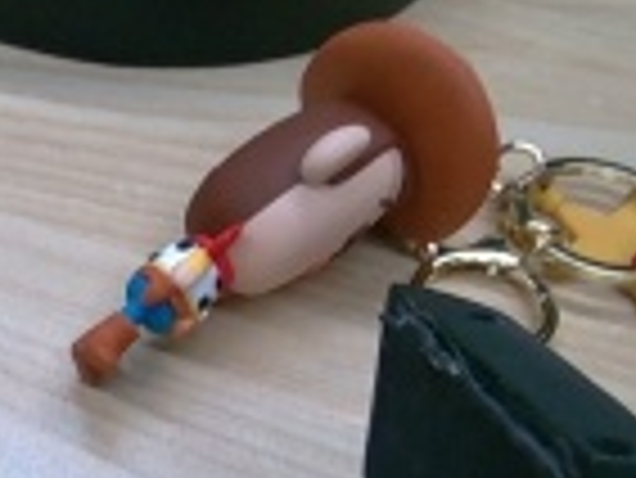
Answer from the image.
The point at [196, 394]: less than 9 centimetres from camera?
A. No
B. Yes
A. No

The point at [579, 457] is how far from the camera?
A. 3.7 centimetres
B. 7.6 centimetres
B. 7.6 centimetres

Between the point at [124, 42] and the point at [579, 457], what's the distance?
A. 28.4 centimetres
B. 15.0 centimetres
B. 15.0 centimetres

